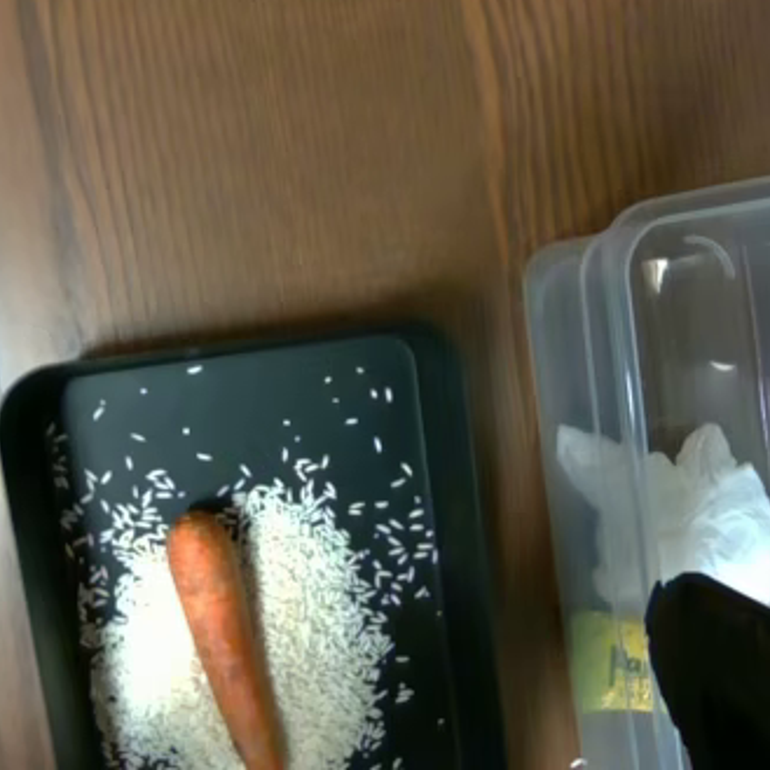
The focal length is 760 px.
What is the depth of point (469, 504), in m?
0.346
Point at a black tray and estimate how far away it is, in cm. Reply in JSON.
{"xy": [202, 399], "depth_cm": 33.7}
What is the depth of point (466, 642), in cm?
35.6
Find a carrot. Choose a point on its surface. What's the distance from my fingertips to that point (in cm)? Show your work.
Where the fingertips would meet: pixel (280, 619), depth ≈ 9.5 cm
Carrot: pixel (202, 555), depth ≈ 31.9 cm
Ahead = object depth − fingertip depth = 31.9 − 9.5 = 22.4 cm
Right of the fingertips ≈ -3.5 cm
Down from the fingertips ≈ 5.2 cm
Distance = √(ahead² + right² + down²) = √(22.4² + (-3.5)² + 5.2²) = 23.3 cm
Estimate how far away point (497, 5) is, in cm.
34.0
